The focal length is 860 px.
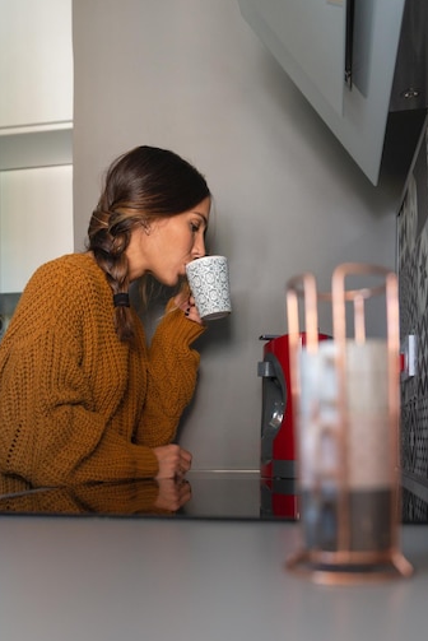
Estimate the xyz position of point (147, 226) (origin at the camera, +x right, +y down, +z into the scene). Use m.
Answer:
(-0.12, -0.17, 1.55)

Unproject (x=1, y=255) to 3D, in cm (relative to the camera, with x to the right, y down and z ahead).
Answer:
(-65, -20, 263)

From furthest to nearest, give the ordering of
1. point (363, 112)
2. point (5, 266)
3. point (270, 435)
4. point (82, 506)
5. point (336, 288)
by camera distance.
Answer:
point (5, 266) → point (270, 435) → point (363, 112) → point (82, 506) → point (336, 288)

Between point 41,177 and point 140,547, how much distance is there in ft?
7.00

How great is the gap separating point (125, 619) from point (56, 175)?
2308mm

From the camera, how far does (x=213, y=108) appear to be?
1736mm

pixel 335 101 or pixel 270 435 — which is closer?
pixel 335 101

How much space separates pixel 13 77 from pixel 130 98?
72 cm

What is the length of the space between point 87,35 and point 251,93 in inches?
15.5

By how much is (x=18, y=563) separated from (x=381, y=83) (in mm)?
705

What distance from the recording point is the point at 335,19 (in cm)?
93

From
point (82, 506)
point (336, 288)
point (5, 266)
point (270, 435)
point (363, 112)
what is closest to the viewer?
point (336, 288)

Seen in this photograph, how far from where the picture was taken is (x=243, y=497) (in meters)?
1.03

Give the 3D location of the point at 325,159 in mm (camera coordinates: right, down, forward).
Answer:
(217, -312, 1671)

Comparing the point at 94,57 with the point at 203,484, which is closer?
the point at 203,484

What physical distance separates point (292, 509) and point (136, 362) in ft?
2.59

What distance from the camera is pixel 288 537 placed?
2.26 feet

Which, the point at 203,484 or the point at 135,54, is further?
the point at 135,54

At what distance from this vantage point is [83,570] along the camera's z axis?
1.82ft

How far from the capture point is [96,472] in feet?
4.38

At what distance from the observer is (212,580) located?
1.71 ft

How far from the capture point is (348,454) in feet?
0.83

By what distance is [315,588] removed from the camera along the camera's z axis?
19.2 inches
